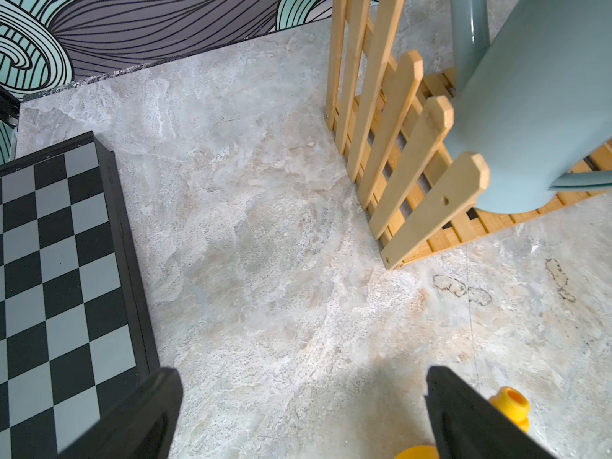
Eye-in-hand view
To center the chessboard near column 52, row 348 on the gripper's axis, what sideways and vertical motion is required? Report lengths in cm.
Move 22.4 centimeters to the left and 10.2 centimeters down.
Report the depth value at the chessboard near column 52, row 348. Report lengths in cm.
The depth is 23.1 centimeters.
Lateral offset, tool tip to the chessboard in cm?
Best guess: 22.4 centimeters to the left.
